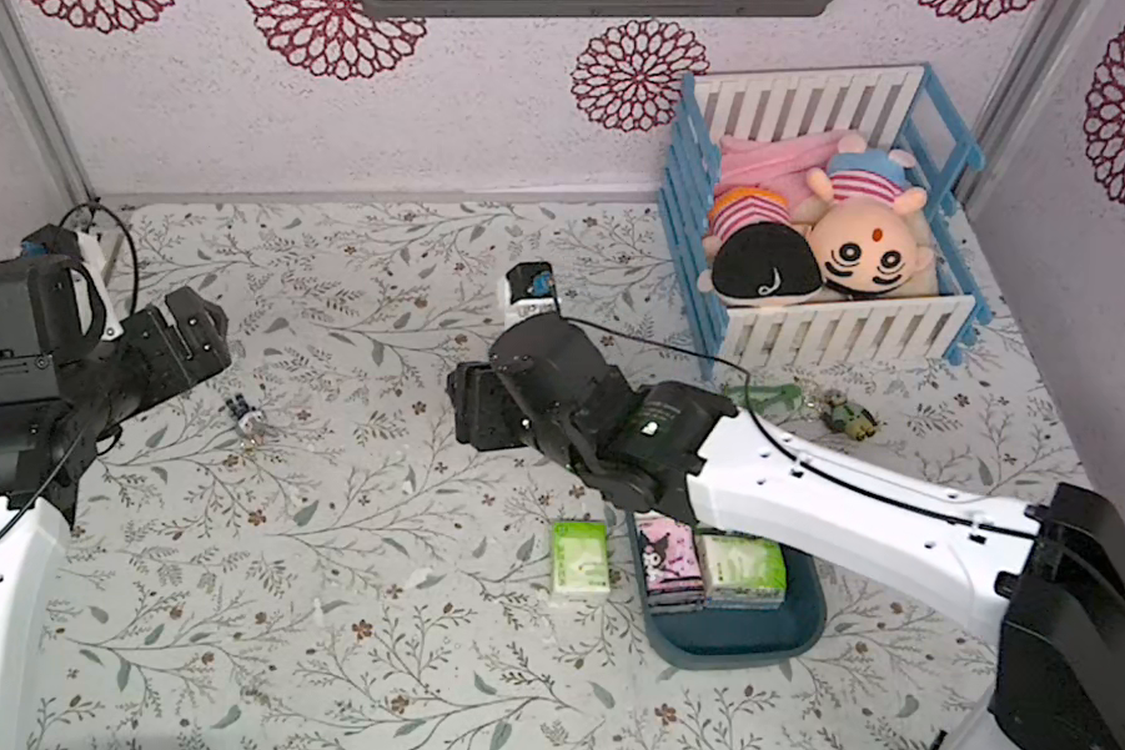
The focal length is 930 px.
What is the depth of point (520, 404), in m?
0.64
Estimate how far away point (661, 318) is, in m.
1.13
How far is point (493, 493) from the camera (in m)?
0.97
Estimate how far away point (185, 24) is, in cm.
108.2
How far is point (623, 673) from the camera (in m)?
0.85
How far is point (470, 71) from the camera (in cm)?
113.8
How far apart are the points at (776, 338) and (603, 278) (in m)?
0.23
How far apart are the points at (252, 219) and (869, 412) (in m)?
0.79
